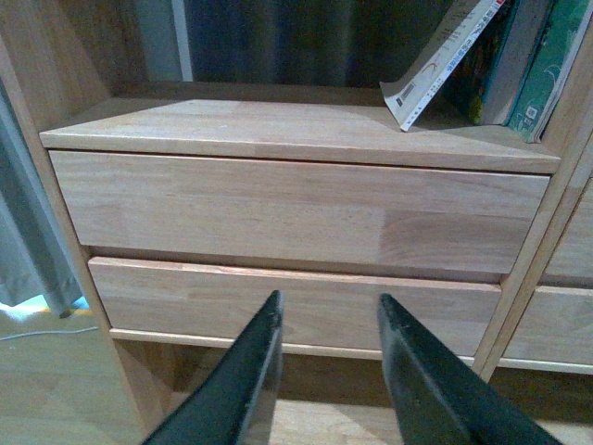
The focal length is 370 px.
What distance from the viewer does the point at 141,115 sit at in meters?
0.468

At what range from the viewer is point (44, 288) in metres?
1.082

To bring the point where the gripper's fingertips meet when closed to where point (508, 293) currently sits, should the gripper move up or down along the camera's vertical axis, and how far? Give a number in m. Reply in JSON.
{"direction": "down", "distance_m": 0.062}

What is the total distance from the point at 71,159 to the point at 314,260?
0.305 m

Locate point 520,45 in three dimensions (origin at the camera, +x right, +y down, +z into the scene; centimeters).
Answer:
(25.0, -20.3, 40.8)

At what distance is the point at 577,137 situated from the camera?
35.7 centimetres

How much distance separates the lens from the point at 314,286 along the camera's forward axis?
482 millimetres

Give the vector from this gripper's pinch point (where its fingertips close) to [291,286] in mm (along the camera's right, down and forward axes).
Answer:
(-15, 55, 384)

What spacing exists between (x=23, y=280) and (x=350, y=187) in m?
1.185

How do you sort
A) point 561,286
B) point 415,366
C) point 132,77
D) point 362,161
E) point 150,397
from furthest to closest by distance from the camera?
point 150,397
point 132,77
point 561,286
point 362,161
point 415,366

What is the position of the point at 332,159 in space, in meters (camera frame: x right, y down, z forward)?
(0.038, -0.072, 0.391)

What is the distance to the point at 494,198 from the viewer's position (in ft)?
1.306

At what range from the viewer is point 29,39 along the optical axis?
38.9 cm

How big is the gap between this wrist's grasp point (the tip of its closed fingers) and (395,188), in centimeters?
32.1

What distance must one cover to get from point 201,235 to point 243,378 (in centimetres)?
40.3

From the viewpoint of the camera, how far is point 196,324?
0.542m

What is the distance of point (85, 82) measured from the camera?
48.2cm

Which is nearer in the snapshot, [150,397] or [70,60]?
[70,60]

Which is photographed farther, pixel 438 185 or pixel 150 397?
pixel 150 397

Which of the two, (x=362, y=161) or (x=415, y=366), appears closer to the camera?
(x=415, y=366)

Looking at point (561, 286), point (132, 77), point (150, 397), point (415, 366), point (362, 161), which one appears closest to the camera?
point (415, 366)

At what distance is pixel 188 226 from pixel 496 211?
0.355 m

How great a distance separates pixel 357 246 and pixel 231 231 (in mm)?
153

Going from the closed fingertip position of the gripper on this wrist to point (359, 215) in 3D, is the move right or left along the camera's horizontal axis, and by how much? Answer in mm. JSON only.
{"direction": "right", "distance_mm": 63}

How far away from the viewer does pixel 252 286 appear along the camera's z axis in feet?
1.614

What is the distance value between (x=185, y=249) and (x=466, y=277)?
14.15 inches

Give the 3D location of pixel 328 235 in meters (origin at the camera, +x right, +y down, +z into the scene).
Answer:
(0.038, 0.009, 0.439)
